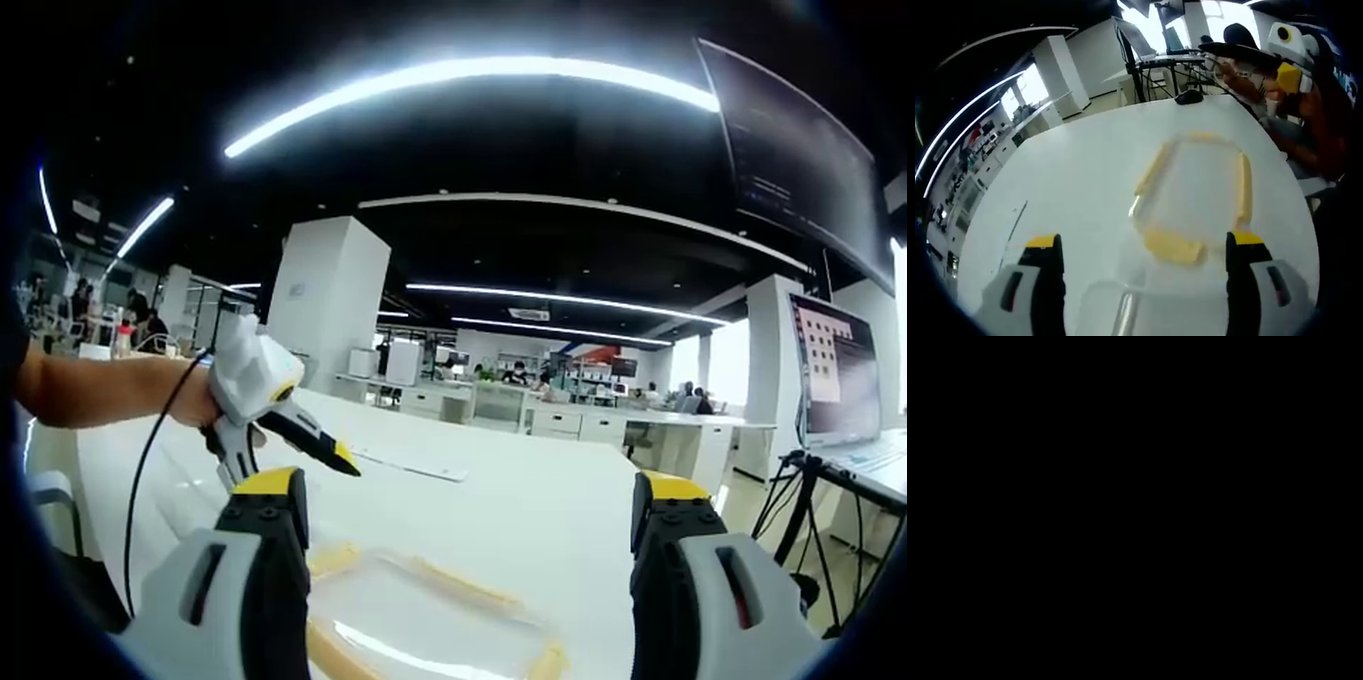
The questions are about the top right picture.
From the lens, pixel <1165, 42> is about 0.999 metres away.
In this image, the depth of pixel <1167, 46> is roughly 1.028 metres.
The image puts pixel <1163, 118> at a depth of 0.377 metres.
